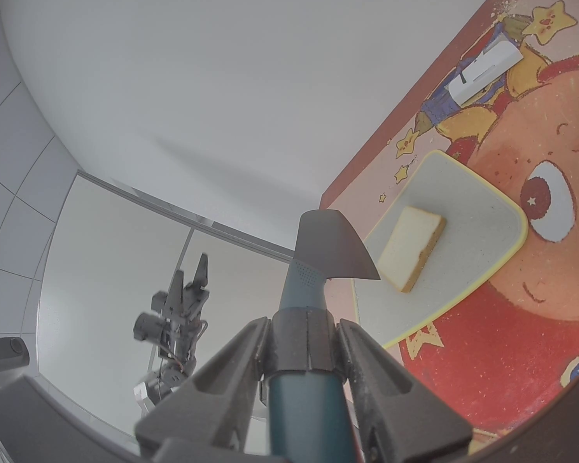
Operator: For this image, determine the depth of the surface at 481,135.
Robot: roughly 15.8 cm
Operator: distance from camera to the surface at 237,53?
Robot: roughly 38.8 cm
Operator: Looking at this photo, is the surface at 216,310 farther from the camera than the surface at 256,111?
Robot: yes
